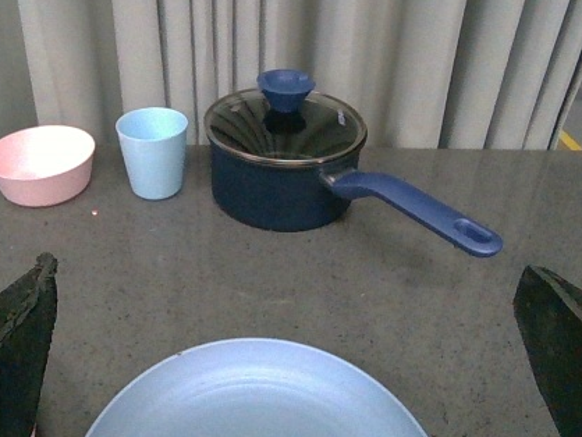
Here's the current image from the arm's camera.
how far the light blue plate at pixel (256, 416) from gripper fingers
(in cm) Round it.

32 cm

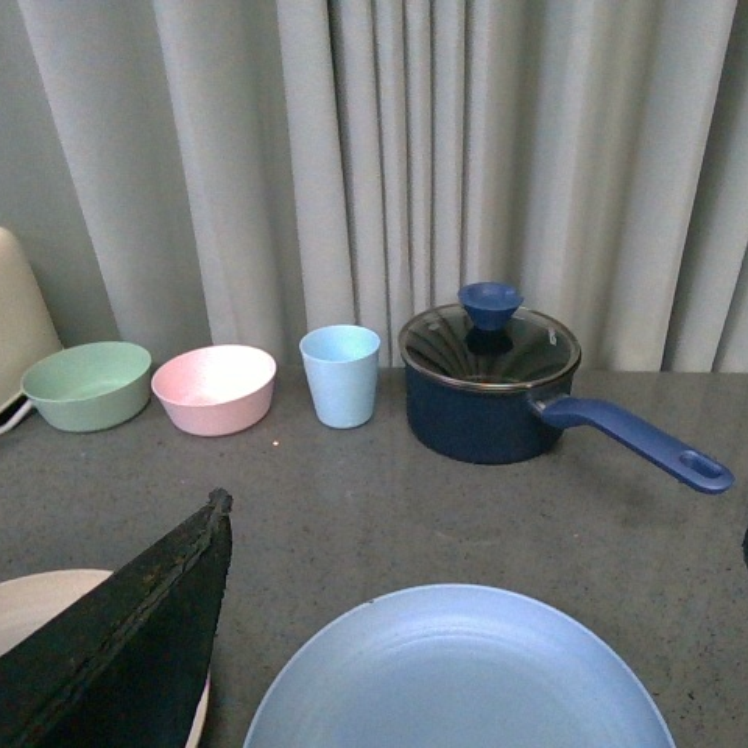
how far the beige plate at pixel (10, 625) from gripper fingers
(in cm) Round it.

42 cm

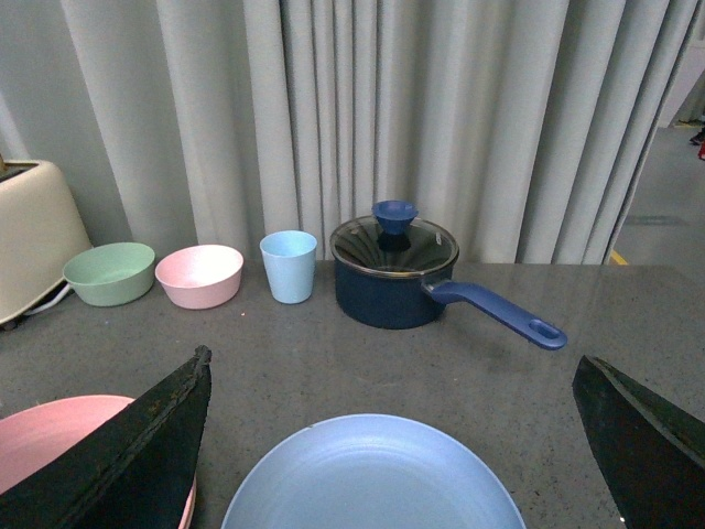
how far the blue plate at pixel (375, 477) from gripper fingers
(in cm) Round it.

31 cm

